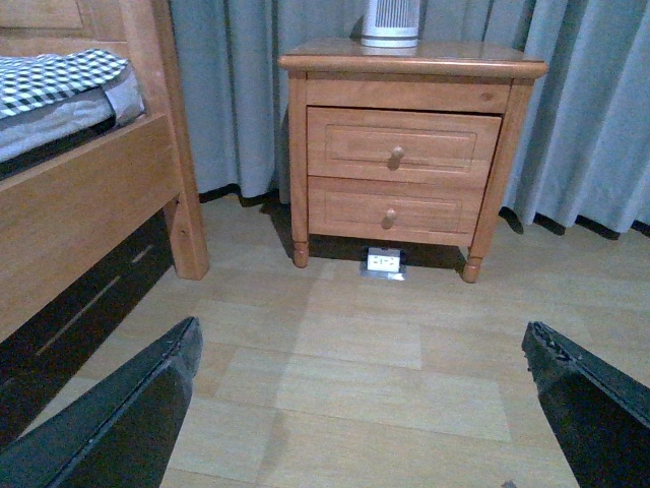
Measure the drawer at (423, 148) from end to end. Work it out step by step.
Physical size ≈ 36.4 cm
Opposite edges: (308, 142), (492, 153)
Size in the image = √((492 - 308)² + (153 - 142)²) = 184 px
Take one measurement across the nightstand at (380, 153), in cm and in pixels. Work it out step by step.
Physical size ≈ 43.7 cm
Opposite edges: (290, 146), (510, 165)
Size in the image = √((510 - 290)² + (165 - 146)²) = 221 px
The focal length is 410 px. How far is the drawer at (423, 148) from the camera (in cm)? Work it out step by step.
Depth = focal length · physical size / size in the image = 410 · 36.4 / 184 = 81.1 cm
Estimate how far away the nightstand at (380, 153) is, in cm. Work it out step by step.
Depth = focal length · physical size / size in the image = 410 · 43.7 / 221 = 81.1 cm
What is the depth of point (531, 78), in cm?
70.8
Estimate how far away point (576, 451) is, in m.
0.083
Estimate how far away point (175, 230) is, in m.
0.866
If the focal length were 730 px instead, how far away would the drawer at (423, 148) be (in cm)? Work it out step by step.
Depth = focal length · physical size / size in the image = 730 · 36.4 / 184 = 144.4 cm
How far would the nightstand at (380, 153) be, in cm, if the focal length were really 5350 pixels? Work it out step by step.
Depth = focal length · physical size / size in the image = 5350 · 43.7 / 221 = 1057.9 cm
